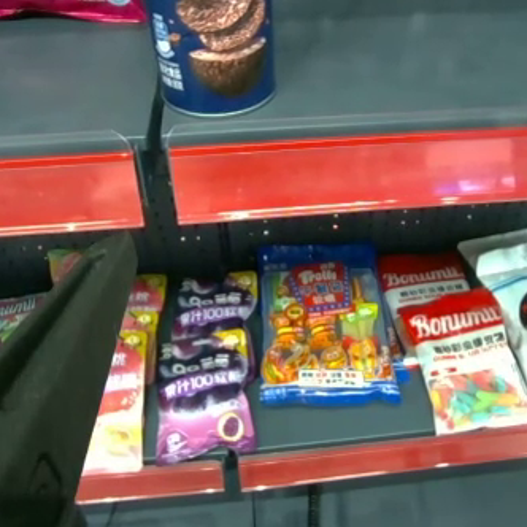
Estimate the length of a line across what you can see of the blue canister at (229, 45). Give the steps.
True size: about 5.9 cm
Edge pixels: (157, 49), (272, 44)
Size in pixels = sqrt((272 - 157)^2 + (49 - 44)^2) = 115 px
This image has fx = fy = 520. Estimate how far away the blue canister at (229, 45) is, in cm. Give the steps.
Depth = focal length * true size / size in pixels = 520 * 5.9 / 115 = 26.7 cm
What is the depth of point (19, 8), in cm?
37.3
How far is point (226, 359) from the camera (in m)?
0.647
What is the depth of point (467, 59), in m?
0.331
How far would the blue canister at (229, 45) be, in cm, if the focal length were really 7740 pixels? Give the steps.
Depth = focal length * true size / size in pixels = 7740 * 5.9 / 115 = 397.1 cm
